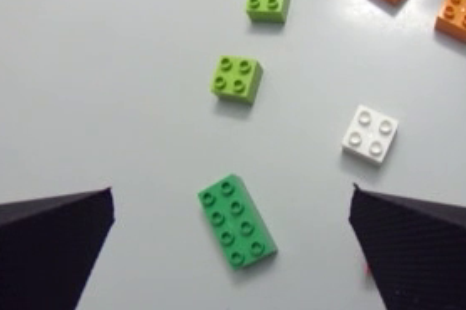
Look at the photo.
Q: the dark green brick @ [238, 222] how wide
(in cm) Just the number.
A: 3.6
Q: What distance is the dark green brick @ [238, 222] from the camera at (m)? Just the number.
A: 0.256
